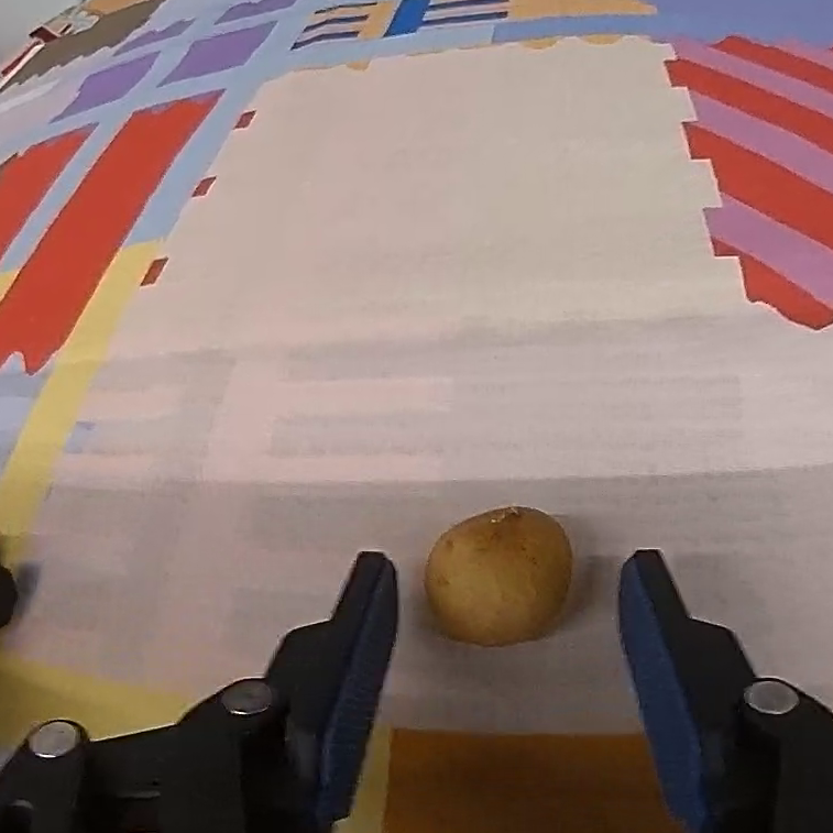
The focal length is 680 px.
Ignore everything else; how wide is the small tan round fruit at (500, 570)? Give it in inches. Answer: It measures about 1.0 inches.
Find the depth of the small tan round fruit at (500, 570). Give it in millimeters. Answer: It's 113 millimeters away.
